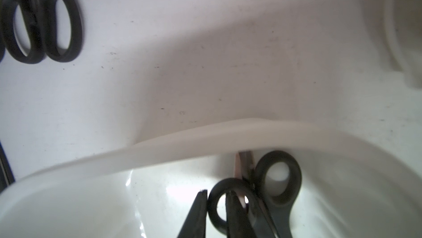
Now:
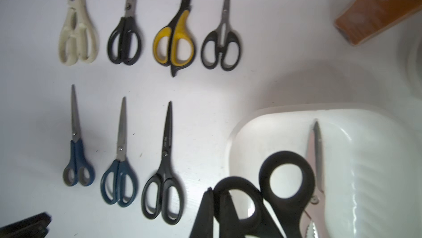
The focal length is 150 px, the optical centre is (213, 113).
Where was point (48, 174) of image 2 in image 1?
out of view
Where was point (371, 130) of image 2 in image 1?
[337, 125]
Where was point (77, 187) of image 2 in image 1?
out of view
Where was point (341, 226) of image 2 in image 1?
out of view
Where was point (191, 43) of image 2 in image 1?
out of view
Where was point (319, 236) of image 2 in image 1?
out of view
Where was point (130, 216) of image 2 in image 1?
out of view
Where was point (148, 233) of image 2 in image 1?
out of view
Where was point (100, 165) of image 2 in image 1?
out of view
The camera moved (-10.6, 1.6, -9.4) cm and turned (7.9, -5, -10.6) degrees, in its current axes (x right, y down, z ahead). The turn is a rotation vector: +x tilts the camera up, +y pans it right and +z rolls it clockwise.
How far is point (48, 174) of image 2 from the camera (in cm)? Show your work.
Match in image 1: out of view, so can't triangulate
Estimated depth ≈ 28.8 cm
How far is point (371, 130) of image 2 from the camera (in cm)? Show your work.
Match in image 1: (337, 125)
Lens distortion: small
Without the rotation = (337, 125) rotated by (-7.9, 5, 10.6) degrees = (359, 175)
Parallax in y = 175 - 130 = 45 px
Pixels from centre = 175 - 113 = 62 px
Depth = (focal length × move down - pixels from centre × move ahead) / parallax = (150 × 1.6 - 62 × (-9.4)) / 45 = (240 - (-582.8)) / 45 = 822.8 / 45 = 18.3 cm
